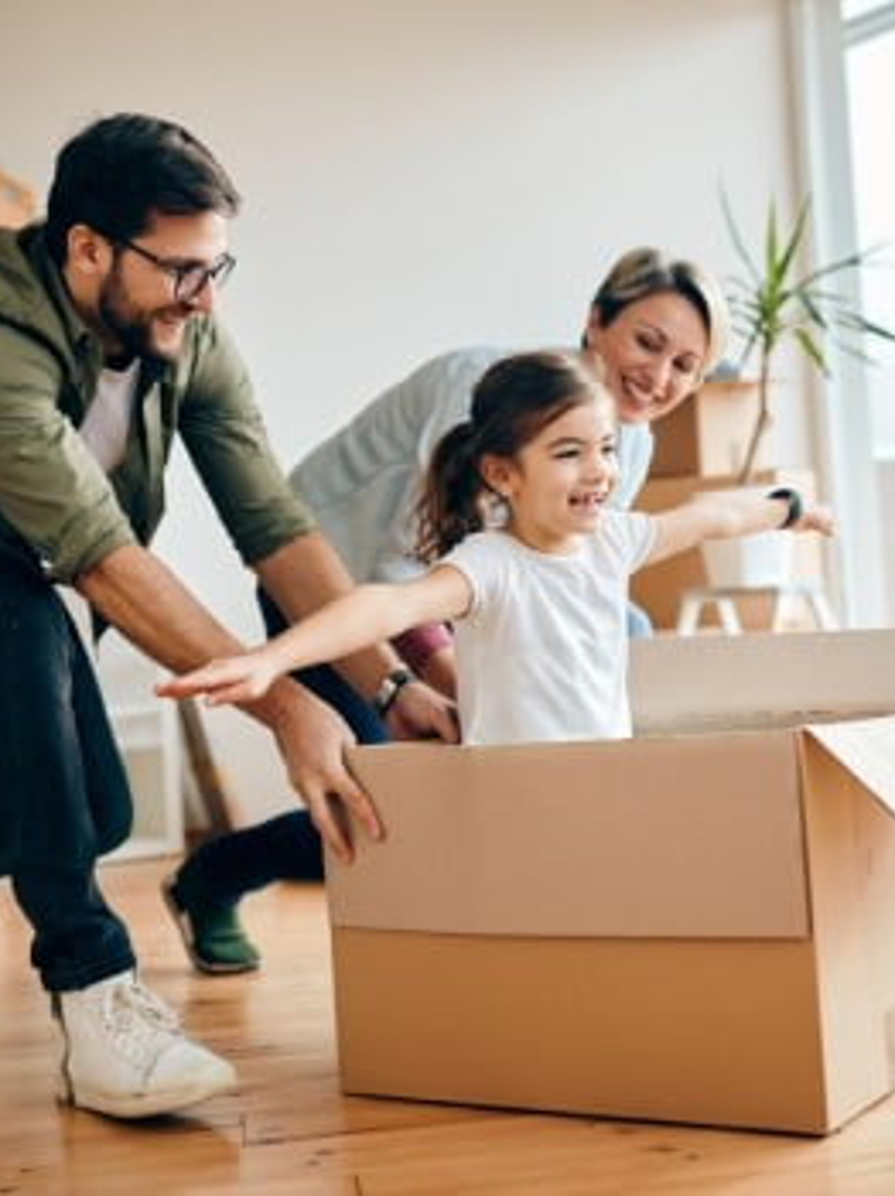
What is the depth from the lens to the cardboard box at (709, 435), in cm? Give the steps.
Opposite edges: (653, 429), (752, 429)
Actual span parallel to the image plane: about 20.1 cm
Span in pixels = 752 - 653 = 99 px
Focal length: about 1790 px
Distance = focal length * actual span / span in pixels = 1790 * 20.1 / 99 = 363.4 cm
